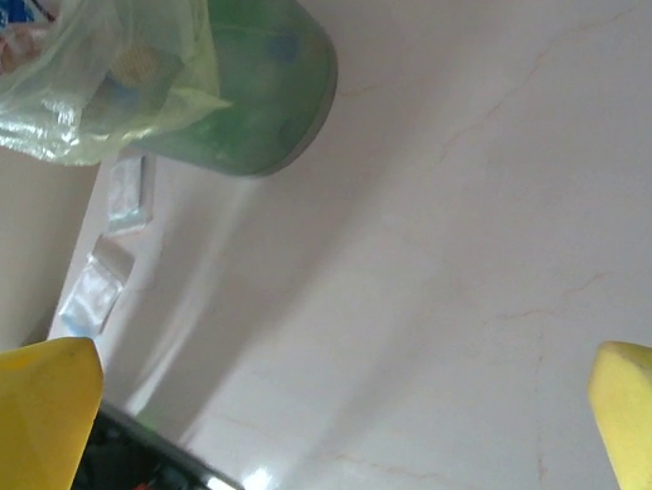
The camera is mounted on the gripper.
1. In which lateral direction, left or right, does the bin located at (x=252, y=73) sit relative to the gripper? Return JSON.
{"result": "left"}
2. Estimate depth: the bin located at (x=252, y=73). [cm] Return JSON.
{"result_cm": 43.9}
